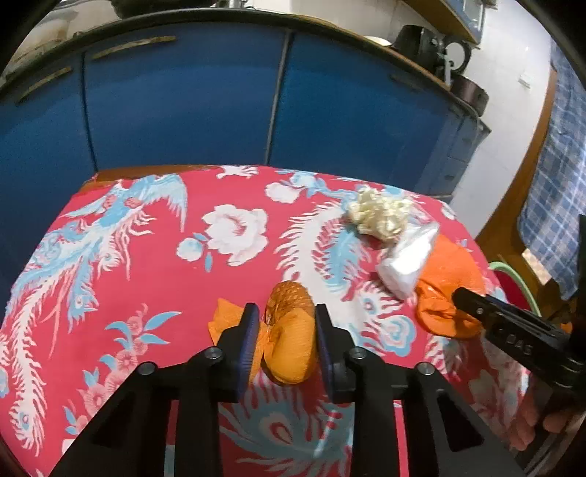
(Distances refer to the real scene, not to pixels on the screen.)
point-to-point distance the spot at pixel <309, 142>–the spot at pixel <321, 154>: 5.5 centimetres
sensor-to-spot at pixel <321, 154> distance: 54.4 centimetres
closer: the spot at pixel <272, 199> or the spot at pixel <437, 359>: the spot at pixel <437, 359>
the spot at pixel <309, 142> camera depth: 50.2 centimetres
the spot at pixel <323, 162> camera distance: 56.6 centimetres
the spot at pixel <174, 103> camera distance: 30.7 centimetres
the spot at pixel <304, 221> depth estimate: 21.4 centimetres
